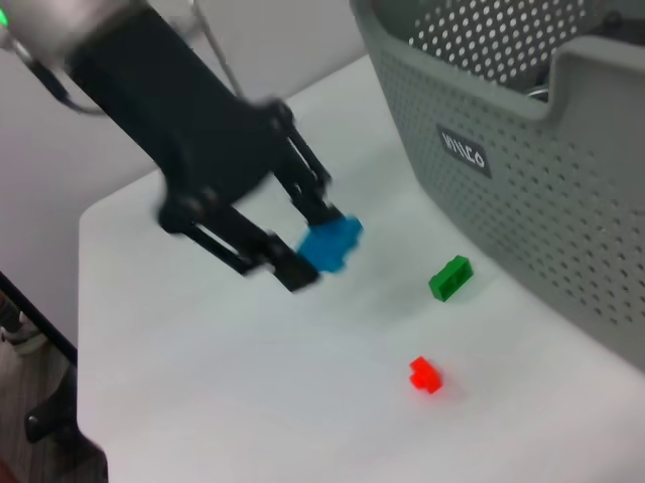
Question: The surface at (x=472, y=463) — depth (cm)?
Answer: Close to 32.4cm.

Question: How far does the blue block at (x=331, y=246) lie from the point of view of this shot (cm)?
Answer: About 37.0cm from the camera.

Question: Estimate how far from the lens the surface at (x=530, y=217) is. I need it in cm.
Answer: 32.4cm from the camera.

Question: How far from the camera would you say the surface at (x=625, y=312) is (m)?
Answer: It's about 0.295m away.

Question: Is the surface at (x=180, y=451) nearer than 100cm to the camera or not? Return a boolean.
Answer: True

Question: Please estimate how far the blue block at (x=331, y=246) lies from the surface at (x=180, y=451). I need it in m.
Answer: Close to 0.175m.

